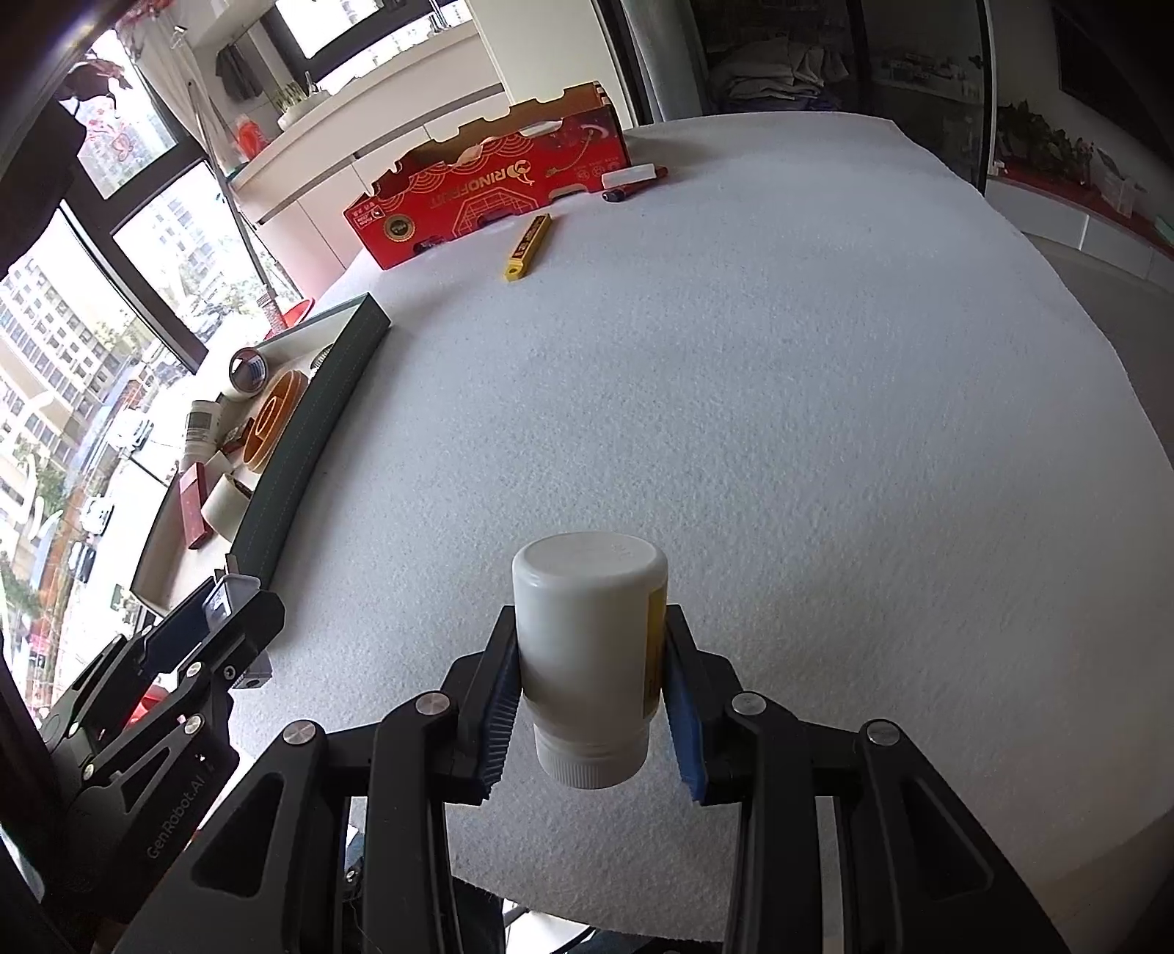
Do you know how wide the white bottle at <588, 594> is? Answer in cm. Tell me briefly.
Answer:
It's about 3.1 centimetres across.
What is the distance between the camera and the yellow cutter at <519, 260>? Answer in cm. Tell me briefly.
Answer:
Roughly 30.5 centimetres.
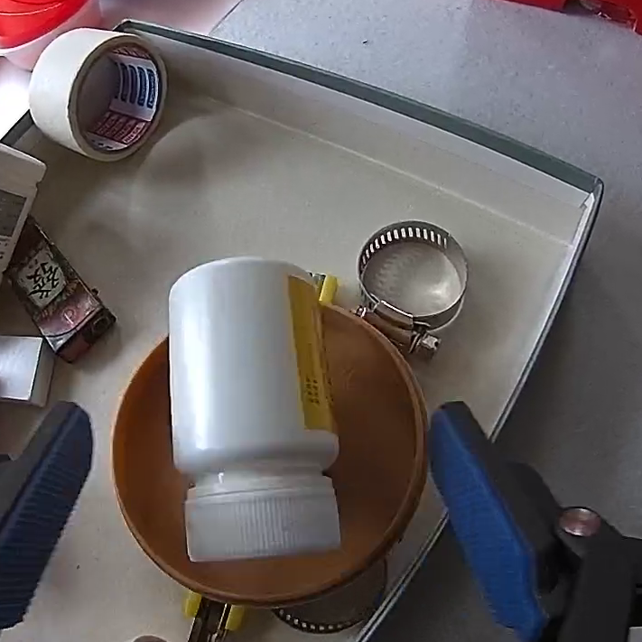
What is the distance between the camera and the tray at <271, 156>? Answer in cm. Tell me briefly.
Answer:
Roughly 21.0 centimetres.
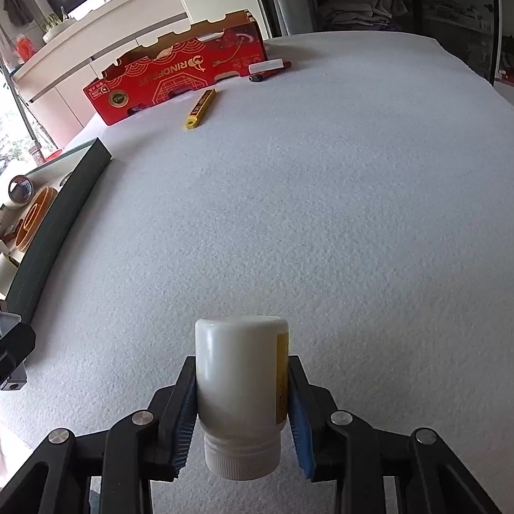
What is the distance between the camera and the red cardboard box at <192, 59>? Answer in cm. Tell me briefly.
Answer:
Roughly 30.7 centimetres.
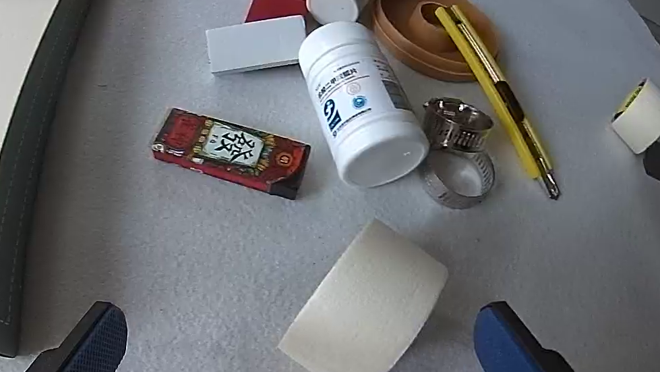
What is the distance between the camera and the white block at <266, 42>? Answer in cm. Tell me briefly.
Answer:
Roughly 19.3 centimetres.
